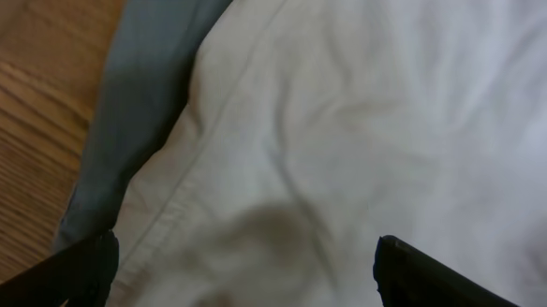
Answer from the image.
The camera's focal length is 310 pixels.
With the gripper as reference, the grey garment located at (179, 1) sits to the left.
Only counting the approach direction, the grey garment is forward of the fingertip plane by 94mm.
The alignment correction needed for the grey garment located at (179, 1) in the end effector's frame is 34mm to the left and 68mm up.
